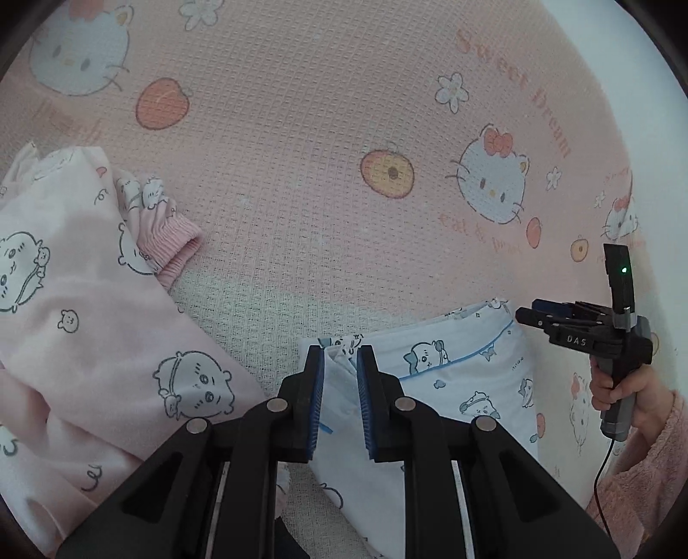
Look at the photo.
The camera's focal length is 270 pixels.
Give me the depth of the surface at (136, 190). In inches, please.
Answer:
~5.1 in
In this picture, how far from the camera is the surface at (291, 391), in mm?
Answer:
~88 mm
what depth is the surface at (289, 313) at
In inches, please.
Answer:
~6.7 in
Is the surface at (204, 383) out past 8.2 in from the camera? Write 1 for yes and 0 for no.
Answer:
0
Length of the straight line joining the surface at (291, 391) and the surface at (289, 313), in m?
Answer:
~0.085 m
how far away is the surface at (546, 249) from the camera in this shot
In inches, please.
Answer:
~15.1 in
